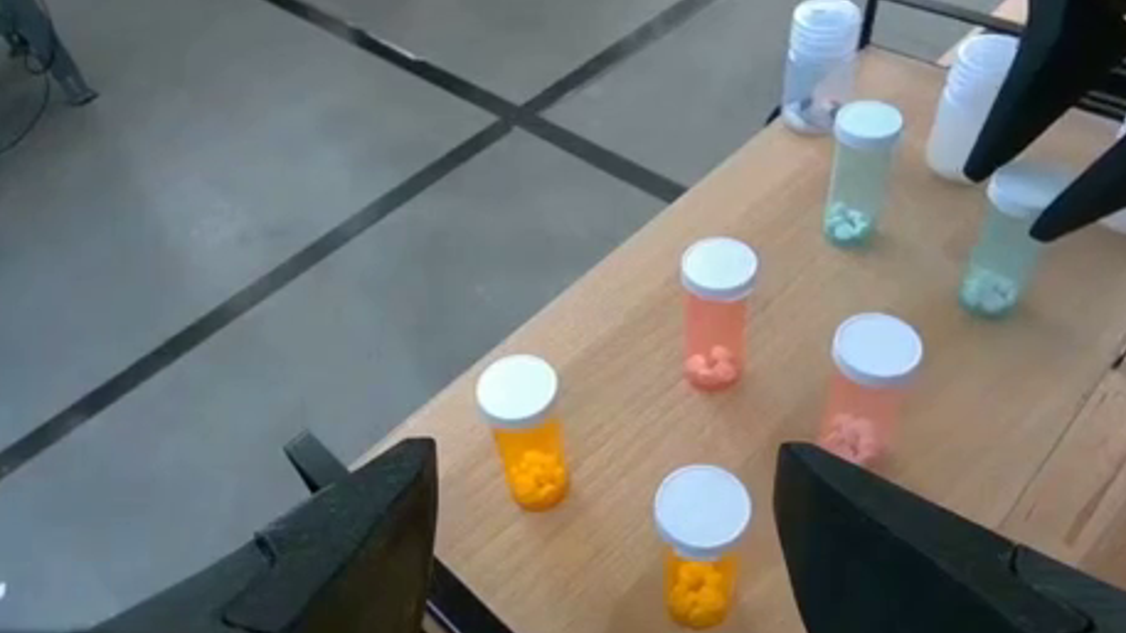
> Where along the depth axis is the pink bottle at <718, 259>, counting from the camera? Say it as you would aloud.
twenty-nine centimetres
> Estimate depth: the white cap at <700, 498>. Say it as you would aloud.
twenty-two centimetres
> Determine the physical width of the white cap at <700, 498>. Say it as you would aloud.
three centimetres
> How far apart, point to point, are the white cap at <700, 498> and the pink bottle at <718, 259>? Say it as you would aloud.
ten centimetres
